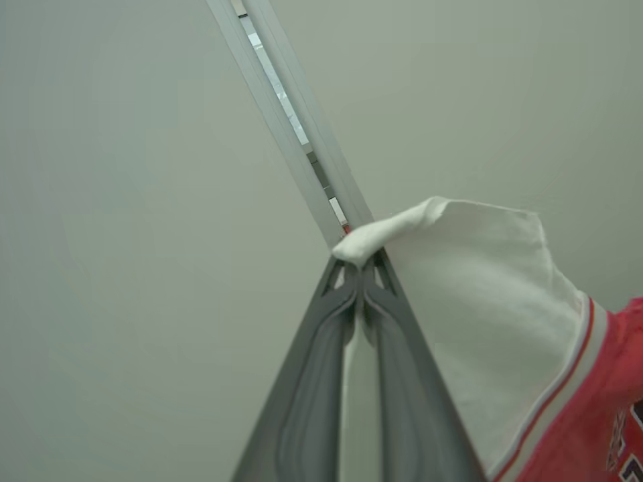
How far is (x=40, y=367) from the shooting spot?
1.372 ft

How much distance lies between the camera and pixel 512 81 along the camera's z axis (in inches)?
20.64

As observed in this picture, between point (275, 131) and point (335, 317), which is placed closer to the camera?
point (335, 317)

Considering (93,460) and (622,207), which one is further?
(622,207)

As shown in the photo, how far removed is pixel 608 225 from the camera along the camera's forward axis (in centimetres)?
55.0

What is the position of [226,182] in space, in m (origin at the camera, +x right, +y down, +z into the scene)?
(-0.128, -0.080, 0.454)

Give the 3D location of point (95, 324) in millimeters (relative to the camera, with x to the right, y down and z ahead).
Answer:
(-282, 104, 428)

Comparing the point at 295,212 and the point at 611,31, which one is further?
the point at 611,31

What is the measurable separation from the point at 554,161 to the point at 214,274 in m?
0.59

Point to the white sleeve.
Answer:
[489, 280]

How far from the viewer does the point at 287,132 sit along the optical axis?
0.47 metres

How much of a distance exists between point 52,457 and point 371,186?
1.787 feet

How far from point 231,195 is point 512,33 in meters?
0.55

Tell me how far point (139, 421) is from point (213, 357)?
11.9cm

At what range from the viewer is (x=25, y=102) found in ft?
1.37

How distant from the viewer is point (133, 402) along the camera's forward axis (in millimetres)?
435

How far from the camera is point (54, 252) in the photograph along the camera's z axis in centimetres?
42.1

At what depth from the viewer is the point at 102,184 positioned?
43.0 centimetres
